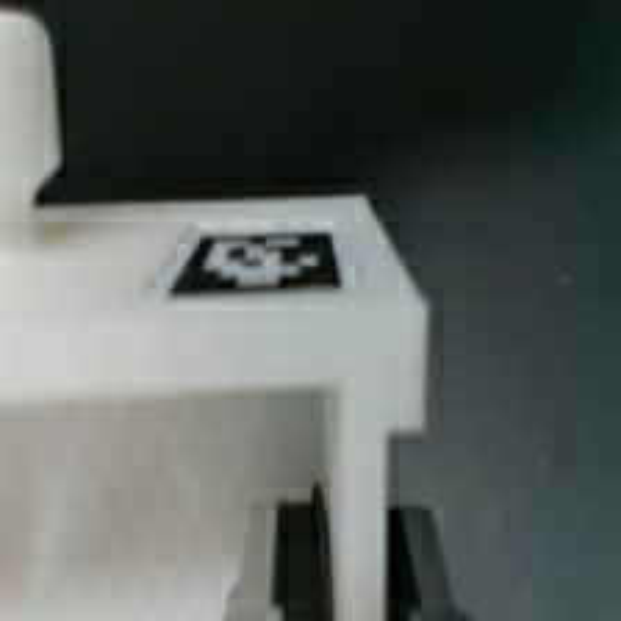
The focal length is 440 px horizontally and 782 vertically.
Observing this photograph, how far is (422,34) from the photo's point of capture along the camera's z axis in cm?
9.2

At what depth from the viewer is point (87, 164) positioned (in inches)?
3.59

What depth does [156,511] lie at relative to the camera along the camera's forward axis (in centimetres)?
8.2

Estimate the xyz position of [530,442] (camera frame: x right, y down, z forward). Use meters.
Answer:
(0.055, 0.020, 0.113)

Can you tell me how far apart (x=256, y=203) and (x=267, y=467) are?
1.28 inches

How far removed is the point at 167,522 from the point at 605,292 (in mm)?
104

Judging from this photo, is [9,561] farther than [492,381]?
No

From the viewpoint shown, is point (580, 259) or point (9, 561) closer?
point (9, 561)

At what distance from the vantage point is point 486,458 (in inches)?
4.43

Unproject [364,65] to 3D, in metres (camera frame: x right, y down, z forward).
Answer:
(0.010, -0.028, 0.092)

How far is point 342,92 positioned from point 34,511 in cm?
7.5

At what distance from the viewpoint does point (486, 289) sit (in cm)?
10.4

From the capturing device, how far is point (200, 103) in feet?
0.298

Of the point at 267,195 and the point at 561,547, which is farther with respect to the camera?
the point at 561,547

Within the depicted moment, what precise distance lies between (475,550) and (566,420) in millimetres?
30

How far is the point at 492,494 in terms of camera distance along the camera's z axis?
0.377 feet

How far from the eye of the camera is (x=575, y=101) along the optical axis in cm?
9.7

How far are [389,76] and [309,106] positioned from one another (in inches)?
0.69

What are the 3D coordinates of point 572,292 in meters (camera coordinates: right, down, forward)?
(0.062, -0.002, 0.106)

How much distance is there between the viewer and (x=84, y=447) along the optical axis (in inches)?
3.10

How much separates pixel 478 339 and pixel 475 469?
0.067ft
